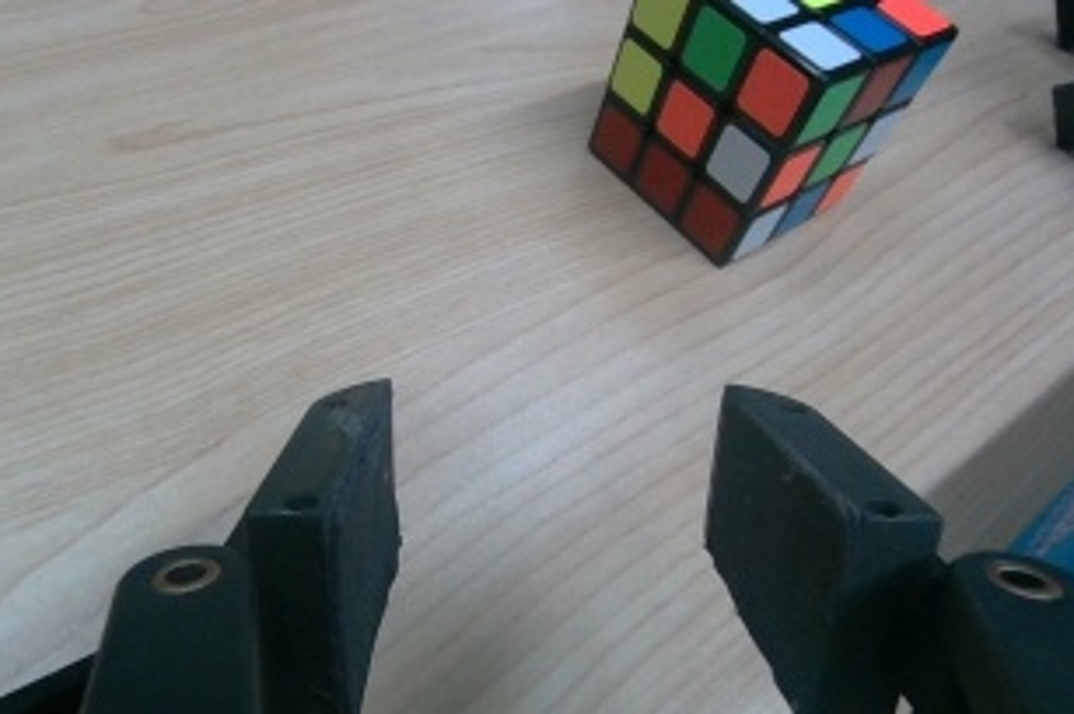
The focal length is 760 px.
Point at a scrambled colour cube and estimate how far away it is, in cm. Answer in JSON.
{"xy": [767, 113], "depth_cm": 17.2}
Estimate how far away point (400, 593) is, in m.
0.142
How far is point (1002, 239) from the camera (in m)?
0.233
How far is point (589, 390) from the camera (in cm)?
17.5
